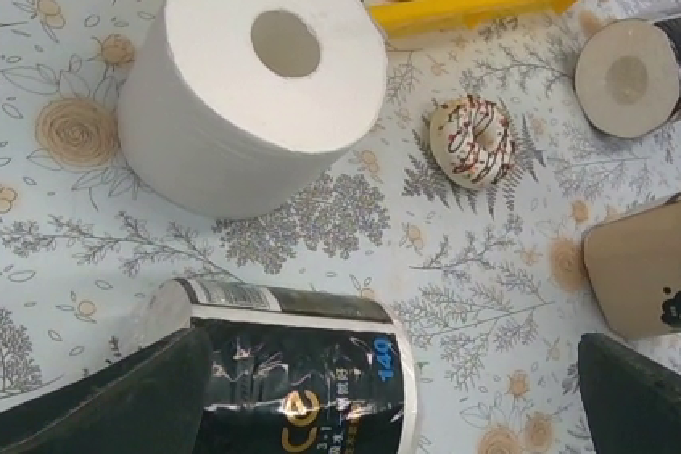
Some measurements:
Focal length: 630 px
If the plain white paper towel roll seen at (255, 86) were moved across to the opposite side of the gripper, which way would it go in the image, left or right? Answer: right
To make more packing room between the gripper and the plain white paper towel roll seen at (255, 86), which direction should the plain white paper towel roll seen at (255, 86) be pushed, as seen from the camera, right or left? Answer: left
